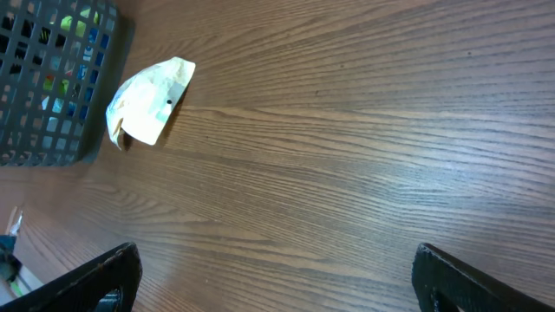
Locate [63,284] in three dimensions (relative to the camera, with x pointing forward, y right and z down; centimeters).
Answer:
(6.5, -4.9, 3.0)

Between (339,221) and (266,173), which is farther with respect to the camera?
(266,173)

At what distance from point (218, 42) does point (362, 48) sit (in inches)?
9.47

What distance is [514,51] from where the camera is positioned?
241mm

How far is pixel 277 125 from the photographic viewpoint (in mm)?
363

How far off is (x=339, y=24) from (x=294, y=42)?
62 millimetres

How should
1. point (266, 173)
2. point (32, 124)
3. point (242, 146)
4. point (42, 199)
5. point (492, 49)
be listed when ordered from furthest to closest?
point (42, 199) → point (32, 124) → point (242, 146) → point (266, 173) → point (492, 49)

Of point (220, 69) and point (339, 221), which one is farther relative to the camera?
point (220, 69)

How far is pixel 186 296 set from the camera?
15.86 inches

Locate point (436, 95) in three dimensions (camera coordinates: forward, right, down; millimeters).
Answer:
(269, 156, -57)

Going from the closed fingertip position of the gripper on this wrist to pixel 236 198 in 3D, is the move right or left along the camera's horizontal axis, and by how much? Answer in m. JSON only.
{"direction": "left", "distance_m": 0.052}

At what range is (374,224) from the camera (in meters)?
0.282

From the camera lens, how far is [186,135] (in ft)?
1.498

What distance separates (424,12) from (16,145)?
0.663 m

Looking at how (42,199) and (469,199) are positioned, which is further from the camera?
(42,199)

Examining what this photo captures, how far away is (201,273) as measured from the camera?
1.295 ft

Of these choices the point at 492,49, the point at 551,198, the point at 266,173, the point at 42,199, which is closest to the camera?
the point at 551,198

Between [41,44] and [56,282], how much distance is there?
22.59 inches

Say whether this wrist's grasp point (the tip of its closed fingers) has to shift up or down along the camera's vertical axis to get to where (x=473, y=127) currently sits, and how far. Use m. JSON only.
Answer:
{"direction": "up", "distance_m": 0.059}

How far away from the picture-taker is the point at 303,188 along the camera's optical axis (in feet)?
1.081

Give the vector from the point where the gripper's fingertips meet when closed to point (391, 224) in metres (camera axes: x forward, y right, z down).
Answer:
(0.178, 0.114, 0.033)

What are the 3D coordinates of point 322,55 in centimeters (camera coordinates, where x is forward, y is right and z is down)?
(34.4, 5.8, -12.2)

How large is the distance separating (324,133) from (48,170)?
784 millimetres

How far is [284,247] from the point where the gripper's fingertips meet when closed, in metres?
0.248

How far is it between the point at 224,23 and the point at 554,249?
0.471 m

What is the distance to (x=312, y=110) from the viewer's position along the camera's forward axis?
33.9cm

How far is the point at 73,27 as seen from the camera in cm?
50.0
